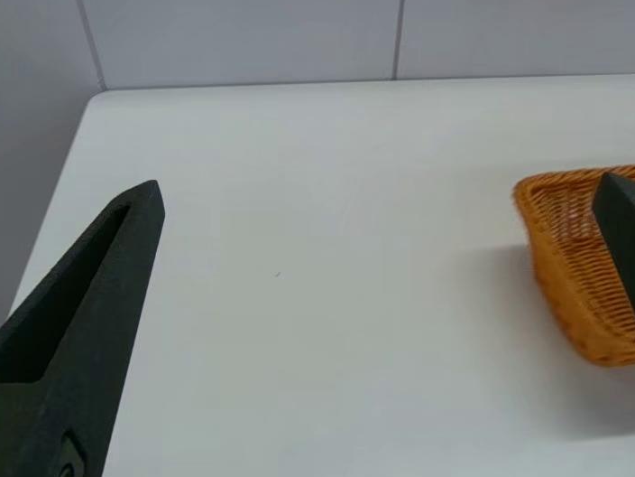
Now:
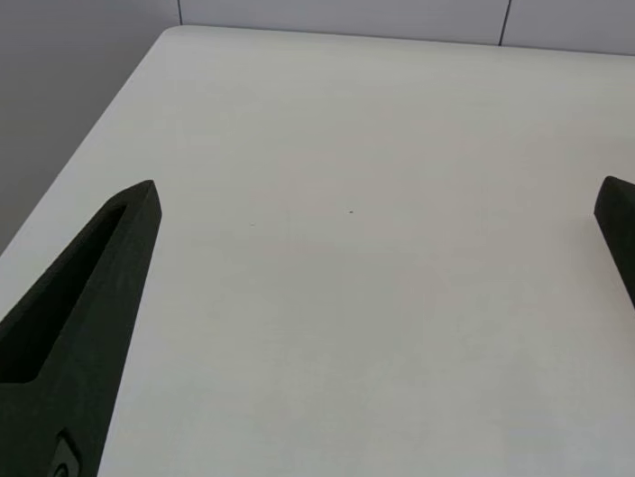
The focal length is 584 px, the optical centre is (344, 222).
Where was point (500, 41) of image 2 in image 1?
[393, 74]
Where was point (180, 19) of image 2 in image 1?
[103, 84]
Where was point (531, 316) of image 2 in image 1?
[422, 349]
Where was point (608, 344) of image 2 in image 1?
[480, 364]
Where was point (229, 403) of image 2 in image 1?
[199, 460]
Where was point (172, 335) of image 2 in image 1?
[146, 410]
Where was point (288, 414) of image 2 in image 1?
[244, 461]
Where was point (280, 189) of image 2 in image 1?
[215, 260]
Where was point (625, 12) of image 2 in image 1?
[496, 42]
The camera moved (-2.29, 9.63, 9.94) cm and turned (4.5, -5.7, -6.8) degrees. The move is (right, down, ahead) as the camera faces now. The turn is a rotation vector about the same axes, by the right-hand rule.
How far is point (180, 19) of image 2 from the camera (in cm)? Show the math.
Match in image 1: (103, 84)
Lens distortion: small
Without the rotation = (103, 84) rotated by (-4.5, 5.7, 6.8) degrees = (186, 113)
Shift in y = 113 - 19 = 94 px
Pixels from centre = 113 - 222 = -109 px
Depth = (focal length * move down - pixels from centre * move ahead) / shift = (584 * 9.63 - (-109) * 9.94) / 94 = (5623.92 - (-1083.46)) / 94 = 6707.38 / 94 = 71.4 cm
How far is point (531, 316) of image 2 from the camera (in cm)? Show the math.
Match in image 1: (422, 349)
Lens distortion: small
Without the rotation = (422, 349) rotated by (-4.5, 5.7, 6.8) degrees = (465, 413)
Shift in y = 413 - 316 = 97 px
Pixels from centre = 413 - 222 = 191 px
Depth = (focal length * move down - pixels from centre * move ahead) / shift = (584 * 9.63 - 191 * 9.94) / 97 = (5623.92 - 1898.54) / 97 = 3725.38 / 97 = 38.4 cm
